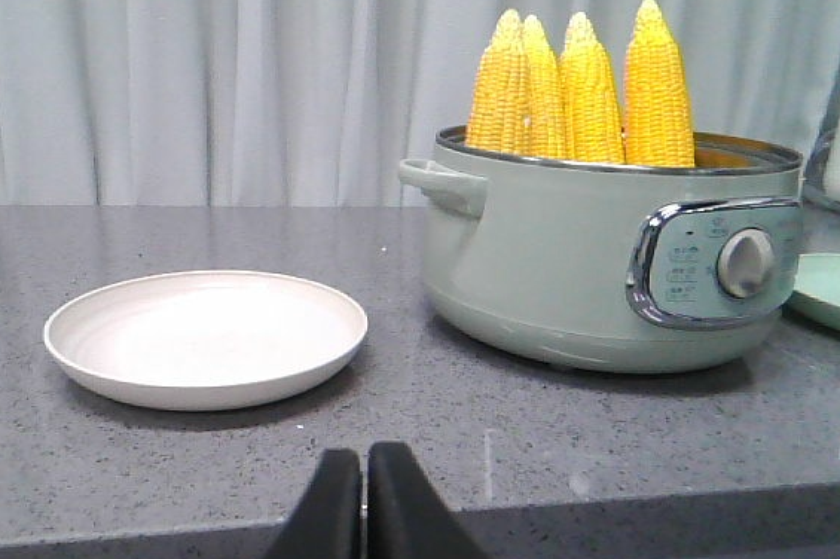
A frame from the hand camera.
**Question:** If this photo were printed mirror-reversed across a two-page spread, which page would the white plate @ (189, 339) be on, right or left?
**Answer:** Right

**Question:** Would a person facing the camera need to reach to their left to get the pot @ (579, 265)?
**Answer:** Yes

